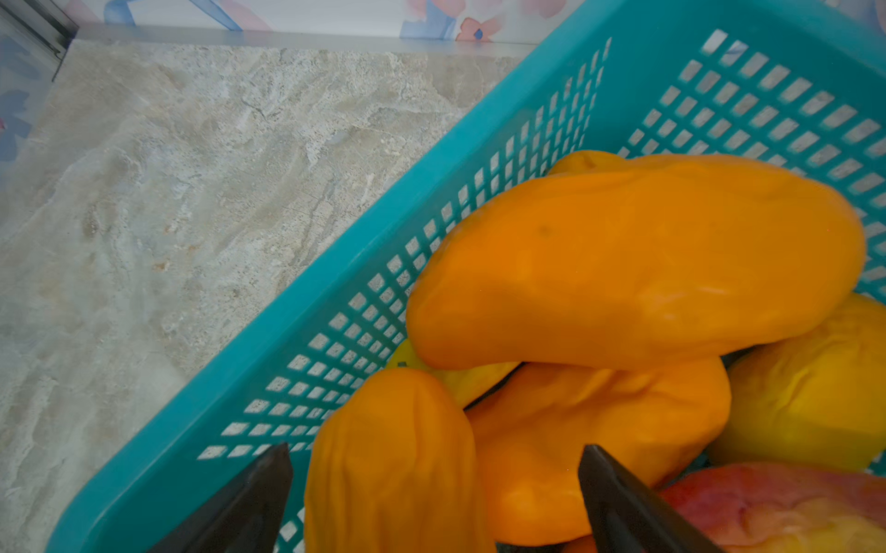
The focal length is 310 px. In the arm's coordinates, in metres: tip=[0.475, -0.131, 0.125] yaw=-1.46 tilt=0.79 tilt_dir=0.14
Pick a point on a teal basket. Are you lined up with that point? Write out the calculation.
Teal basket: pixel (758, 79)
Spot straight below the gripper: (437, 453)
Error right in the picture ≈ 0.157 m
Error up in the picture ≈ 0.154 m
Picture right, in the arm's axes = (cos(yaw), sin(yaw)) = (cos(-1.46), sin(-1.46)) = (0.111, -0.994)
Picture up, in the arm's axes = (-sin(yaw), cos(yaw)) = (0.994, 0.111)
Move = error right * picture right + error up * picture up = 0.157 * (0.111, -0.994) + 0.154 * (0.994, 0.111) = (0.171, -0.139) m
New position = tip + move = (0.475, -0.131) + (0.171, -0.139) = (0.646, -0.270) m
Length of the move = sqrt(0.171^2 + (-0.139)^2) = 0.220 m
Lined up (within 0.02 m)? 0.220 >= 0.02, so no
